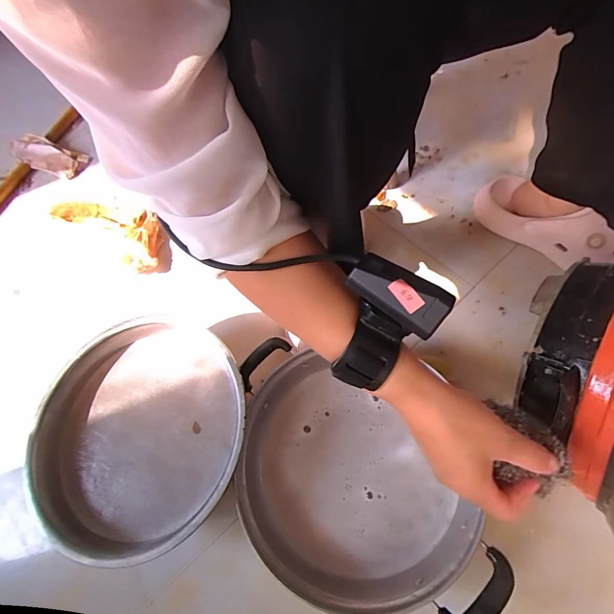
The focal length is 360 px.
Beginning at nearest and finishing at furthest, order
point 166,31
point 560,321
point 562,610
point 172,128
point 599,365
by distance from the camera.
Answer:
point 166,31 < point 172,128 < point 599,365 < point 560,321 < point 562,610

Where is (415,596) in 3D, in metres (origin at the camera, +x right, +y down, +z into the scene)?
(0.103, 0.276, 0.343)

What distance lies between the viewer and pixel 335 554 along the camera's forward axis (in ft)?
1.33

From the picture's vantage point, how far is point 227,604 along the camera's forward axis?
44.2cm

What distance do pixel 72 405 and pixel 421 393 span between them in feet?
1.63

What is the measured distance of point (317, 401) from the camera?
481 mm

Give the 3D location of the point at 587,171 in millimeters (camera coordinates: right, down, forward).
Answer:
(317, -153, 406)

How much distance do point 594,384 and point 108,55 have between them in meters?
0.37

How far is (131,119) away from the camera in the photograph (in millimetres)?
180

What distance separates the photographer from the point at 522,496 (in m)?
0.27

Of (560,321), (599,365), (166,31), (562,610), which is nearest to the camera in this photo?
(166,31)

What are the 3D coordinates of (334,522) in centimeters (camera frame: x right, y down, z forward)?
(3.3, 25.3, 42.2)

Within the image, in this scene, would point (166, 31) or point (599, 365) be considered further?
point (599, 365)

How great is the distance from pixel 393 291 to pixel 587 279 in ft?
0.68

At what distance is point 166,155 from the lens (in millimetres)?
196

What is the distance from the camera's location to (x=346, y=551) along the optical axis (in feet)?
1.33

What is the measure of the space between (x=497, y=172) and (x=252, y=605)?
2.390ft

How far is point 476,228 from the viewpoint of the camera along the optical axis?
57.0cm

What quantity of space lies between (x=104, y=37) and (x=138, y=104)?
0.03 meters

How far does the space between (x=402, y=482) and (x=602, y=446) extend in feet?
0.70

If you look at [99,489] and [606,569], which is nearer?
[606,569]

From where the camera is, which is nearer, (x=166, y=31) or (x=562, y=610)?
(x=166, y=31)

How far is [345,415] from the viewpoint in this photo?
470mm
